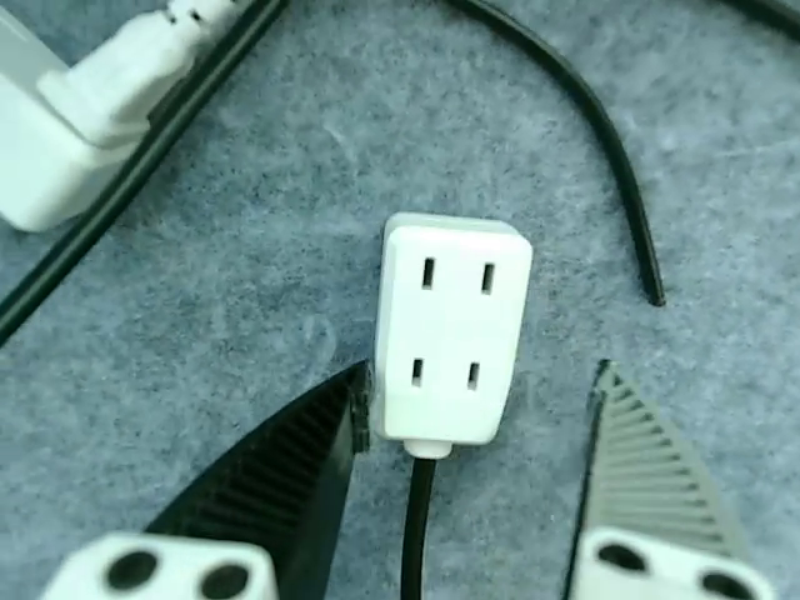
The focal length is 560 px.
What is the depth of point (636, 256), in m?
0.13
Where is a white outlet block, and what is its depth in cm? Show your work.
Pixel: (453, 344)
Endpoints: (436, 459), (460, 218)
Span in pixels = sqrt((460 - 436)^2 + (459 - 218)^2) = 242 px
Physical span: about 5.2 cm
Depth = focal length * physical span / span in pixels = 560 * 5.2 / 242 = 12.0 cm
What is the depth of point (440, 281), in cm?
11.2
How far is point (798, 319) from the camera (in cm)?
13.7
